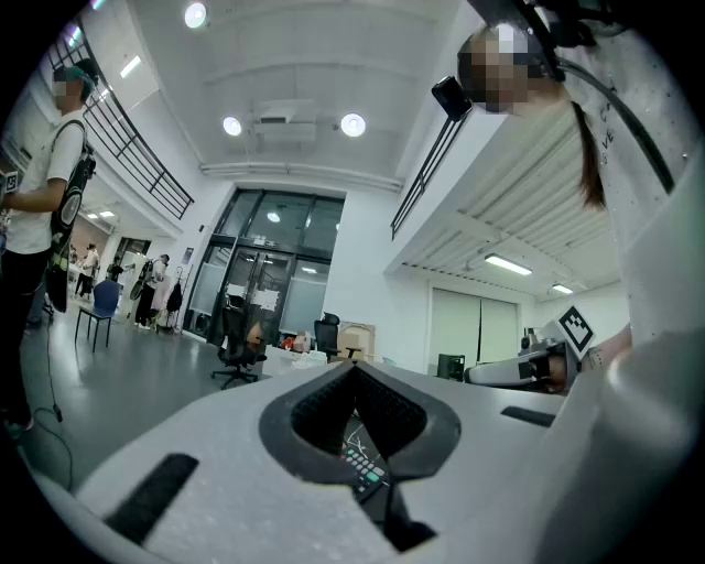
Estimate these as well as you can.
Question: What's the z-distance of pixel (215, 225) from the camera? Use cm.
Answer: 361.3 centimeters.

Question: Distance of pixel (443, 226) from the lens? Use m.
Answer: 2.212 meters.

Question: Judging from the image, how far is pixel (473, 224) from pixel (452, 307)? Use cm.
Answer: 261.5 centimeters.

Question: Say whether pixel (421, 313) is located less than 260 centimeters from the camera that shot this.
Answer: No.

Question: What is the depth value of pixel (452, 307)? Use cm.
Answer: 393.4 centimeters.

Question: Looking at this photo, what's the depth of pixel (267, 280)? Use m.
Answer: 3.566 meters.

